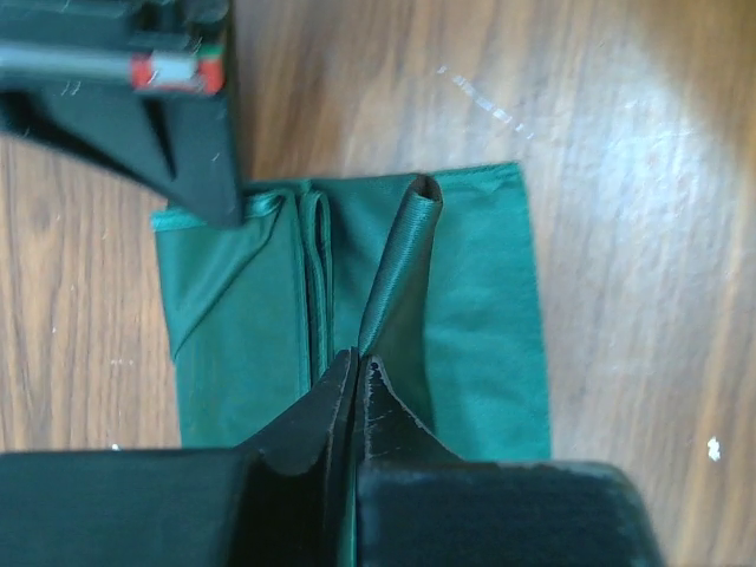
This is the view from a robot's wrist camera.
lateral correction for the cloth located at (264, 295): 4.4 centimetres to the left
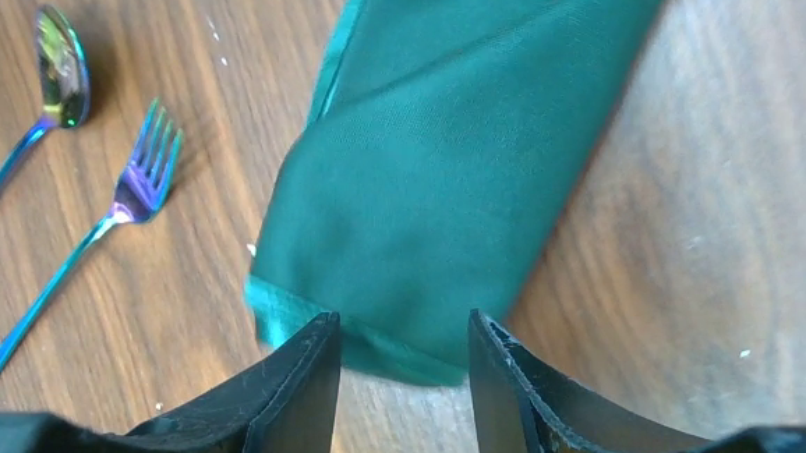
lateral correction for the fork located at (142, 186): 10.6 centimetres to the left
